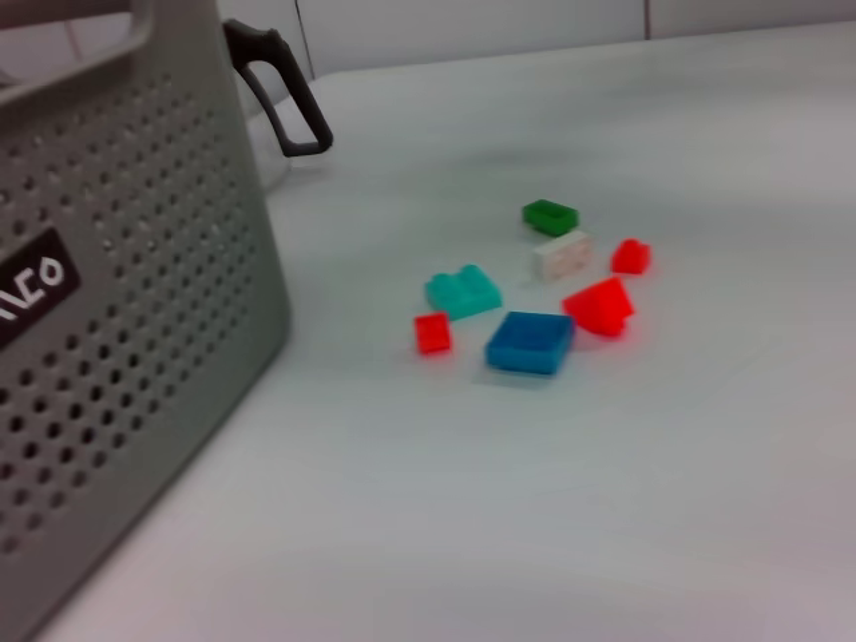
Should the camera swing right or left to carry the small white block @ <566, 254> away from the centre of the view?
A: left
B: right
A
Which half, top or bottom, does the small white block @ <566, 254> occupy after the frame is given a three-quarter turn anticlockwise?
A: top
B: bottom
B
